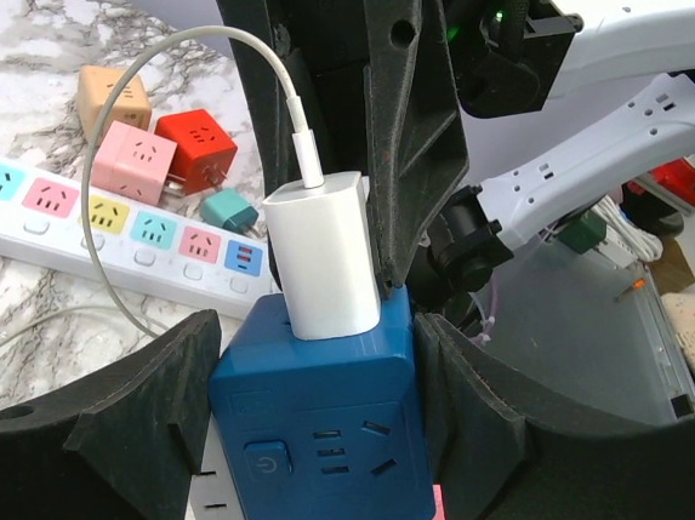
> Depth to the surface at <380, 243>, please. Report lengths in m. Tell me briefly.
0.150 m, roughly.
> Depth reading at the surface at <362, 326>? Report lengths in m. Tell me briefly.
0.137 m or so.
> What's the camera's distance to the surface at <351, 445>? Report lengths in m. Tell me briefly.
Maybe 0.129 m.
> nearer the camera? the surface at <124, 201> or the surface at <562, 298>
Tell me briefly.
It looks like the surface at <124, 201> is nearer.
